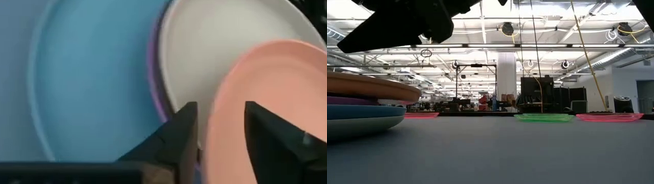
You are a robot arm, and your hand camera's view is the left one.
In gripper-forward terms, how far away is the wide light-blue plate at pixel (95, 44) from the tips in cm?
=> 7.6
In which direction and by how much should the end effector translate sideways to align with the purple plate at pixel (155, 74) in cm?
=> left by 3.7
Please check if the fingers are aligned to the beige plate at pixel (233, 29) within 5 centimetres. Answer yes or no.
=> yes
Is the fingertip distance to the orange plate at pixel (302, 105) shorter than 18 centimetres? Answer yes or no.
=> yes
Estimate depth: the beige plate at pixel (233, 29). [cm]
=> 22.0
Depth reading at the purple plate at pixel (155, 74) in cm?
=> 15.8
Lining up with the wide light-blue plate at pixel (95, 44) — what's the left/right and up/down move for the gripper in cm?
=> left by 8.3 / up by 0.9
